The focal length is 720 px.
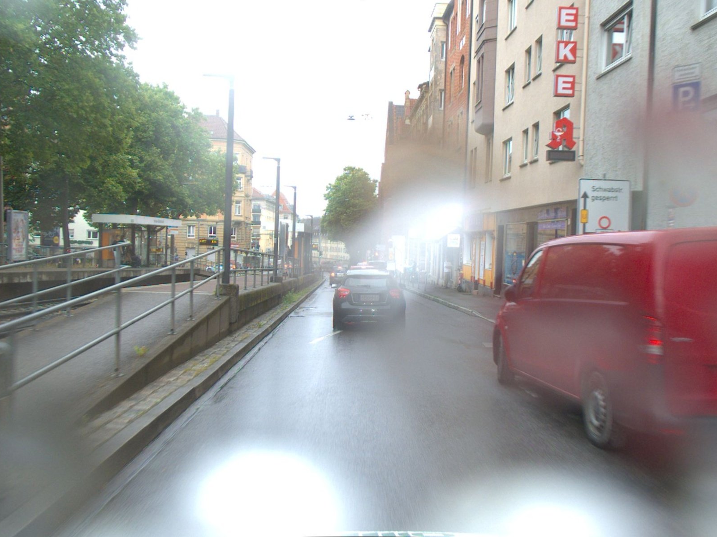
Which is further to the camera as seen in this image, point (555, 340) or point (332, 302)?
point (332, 302)

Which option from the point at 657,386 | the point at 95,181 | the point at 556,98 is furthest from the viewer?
the point at 95,181

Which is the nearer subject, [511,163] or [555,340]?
[555,340]

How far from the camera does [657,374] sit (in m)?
5.42

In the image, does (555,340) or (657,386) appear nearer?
(657,386)

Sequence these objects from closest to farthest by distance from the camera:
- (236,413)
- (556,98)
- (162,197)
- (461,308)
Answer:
1. (236,413)
2. (556,98)
3. (461,308)
4. (162,197)

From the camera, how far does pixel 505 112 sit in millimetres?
29342

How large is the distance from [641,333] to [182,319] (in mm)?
7177

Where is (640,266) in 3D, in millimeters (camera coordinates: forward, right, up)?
(5703, 2225, 20)

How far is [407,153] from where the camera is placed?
7977cm

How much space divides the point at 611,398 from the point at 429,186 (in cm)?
4748

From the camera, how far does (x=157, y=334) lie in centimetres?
962

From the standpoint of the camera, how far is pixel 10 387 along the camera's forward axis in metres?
4.04

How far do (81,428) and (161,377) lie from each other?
8.34ft

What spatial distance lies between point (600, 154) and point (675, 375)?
14076mm

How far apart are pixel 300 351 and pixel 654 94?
9.41 m

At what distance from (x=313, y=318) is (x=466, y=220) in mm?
20898

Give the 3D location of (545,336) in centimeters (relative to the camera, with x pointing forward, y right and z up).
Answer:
(787, 203, -71)

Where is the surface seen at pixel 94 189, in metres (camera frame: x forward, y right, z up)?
(48.04, -17.52, 4.96)

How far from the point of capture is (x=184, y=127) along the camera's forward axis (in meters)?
64.5

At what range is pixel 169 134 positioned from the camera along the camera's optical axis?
62347mm

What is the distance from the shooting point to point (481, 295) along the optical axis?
32.8m

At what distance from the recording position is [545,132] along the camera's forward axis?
2368cm
